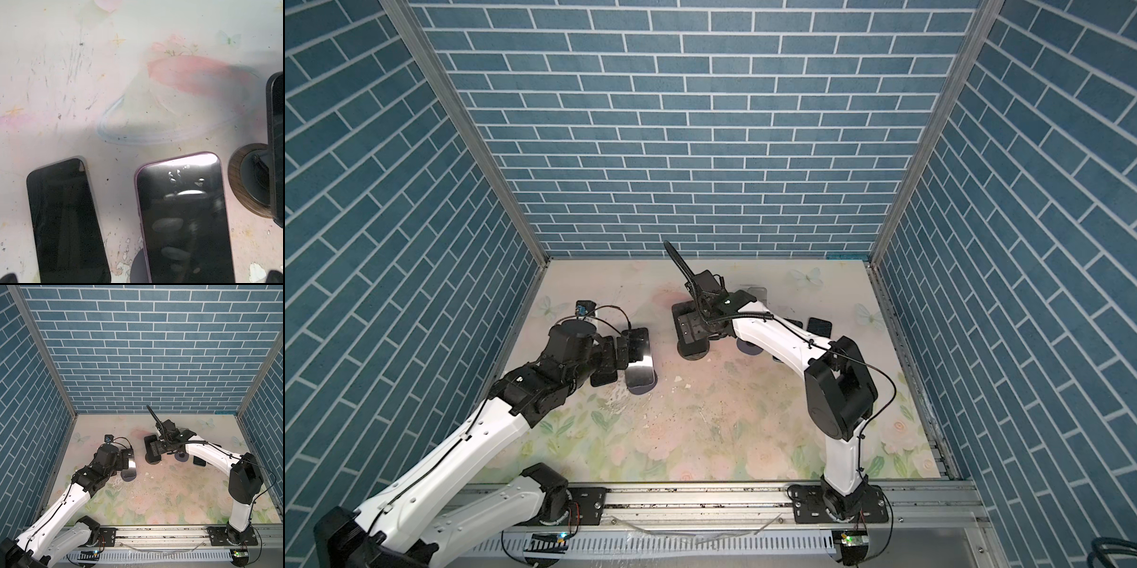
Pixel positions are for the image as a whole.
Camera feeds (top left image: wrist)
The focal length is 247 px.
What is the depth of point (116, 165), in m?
0.330
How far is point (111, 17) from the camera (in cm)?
44.9
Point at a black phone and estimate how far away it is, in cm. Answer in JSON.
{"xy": [68, 234], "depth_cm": 28.3}
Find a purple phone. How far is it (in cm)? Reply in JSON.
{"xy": [186, 242], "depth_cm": 19.5}
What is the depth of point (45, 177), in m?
0.312
